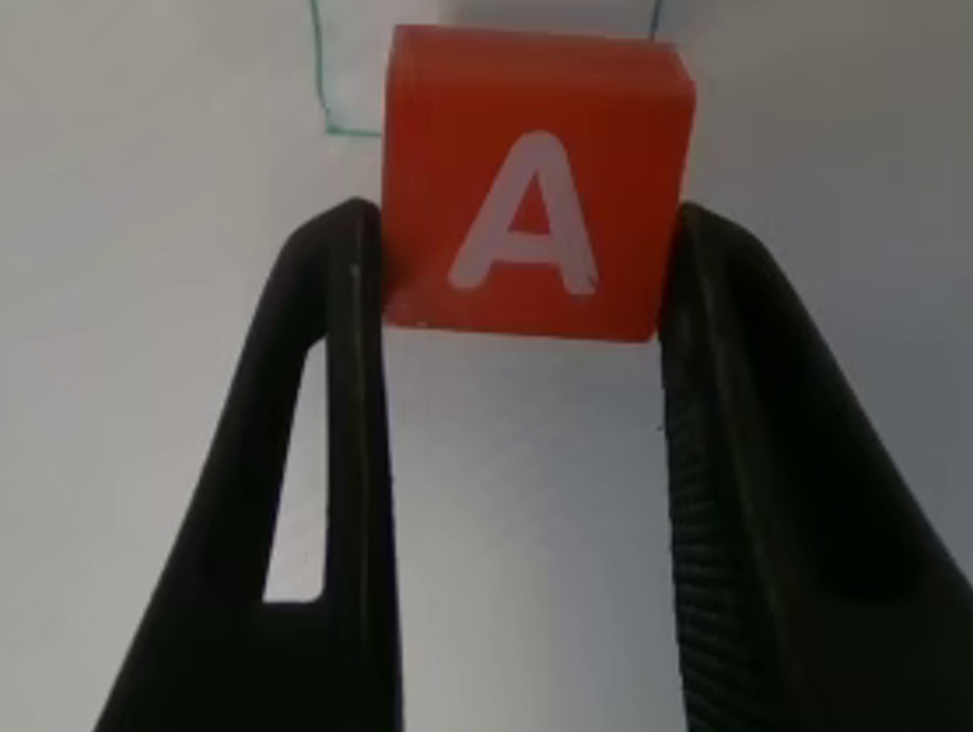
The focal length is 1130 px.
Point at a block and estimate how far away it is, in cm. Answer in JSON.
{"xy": [533, 117], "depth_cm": 10.9}
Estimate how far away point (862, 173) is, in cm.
15.3
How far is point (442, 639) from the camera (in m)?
0.197
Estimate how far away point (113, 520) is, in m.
0.188
